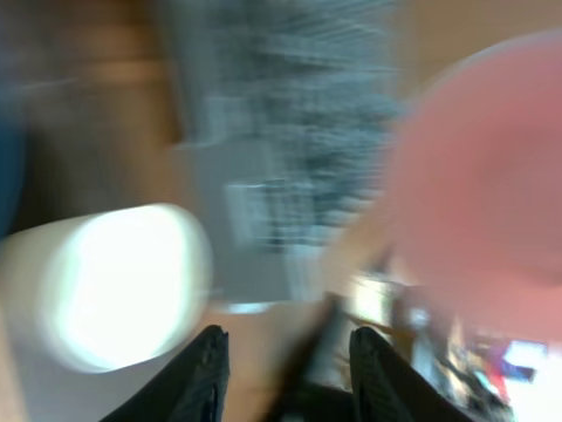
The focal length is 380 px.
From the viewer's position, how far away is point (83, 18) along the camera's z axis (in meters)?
0.259

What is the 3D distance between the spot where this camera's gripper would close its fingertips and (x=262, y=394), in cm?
39.0

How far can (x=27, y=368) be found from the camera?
8.67 inches

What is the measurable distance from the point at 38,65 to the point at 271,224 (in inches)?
7.52

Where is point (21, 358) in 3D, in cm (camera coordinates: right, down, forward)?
(-14.8, 8.4, 21.8)

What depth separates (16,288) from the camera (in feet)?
0.709

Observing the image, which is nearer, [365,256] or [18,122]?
[18,122]

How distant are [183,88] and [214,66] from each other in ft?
0.114

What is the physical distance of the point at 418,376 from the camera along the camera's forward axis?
2.52 inches

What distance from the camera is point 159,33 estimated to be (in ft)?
1.039

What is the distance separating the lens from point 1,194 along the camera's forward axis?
8.32 inches

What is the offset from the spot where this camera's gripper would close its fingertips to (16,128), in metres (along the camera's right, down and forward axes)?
(-0.152, -0.081, 0.124)

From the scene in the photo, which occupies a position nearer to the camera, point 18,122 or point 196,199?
point 18,122

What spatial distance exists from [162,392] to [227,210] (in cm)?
26.7

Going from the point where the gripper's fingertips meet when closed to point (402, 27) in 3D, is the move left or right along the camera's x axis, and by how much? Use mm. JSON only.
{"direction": "right", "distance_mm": 237}

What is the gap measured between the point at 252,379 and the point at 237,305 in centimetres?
12.1

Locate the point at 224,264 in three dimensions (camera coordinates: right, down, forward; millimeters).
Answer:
(-51, 48, 346)

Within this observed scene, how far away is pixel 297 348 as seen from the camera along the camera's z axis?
1.718 ft

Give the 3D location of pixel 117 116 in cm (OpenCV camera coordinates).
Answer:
(-12.0, -7.0, 28.1)

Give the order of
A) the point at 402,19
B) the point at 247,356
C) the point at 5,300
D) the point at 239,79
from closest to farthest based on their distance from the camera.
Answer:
the point at 5,300
the point at 239,79
the point at 247,356
the point at 402,19

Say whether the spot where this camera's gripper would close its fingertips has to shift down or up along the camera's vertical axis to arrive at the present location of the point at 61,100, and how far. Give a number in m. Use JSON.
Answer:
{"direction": "up", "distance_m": 0.104}

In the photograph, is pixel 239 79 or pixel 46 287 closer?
pixel 46 287

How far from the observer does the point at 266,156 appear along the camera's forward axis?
299 millimetres

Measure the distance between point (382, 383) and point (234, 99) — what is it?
26.6cm

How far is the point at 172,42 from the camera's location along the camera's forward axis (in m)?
0.305

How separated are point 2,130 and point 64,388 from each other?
0.160m

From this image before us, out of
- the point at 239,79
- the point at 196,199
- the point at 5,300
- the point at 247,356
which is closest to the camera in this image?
the point at 5,300
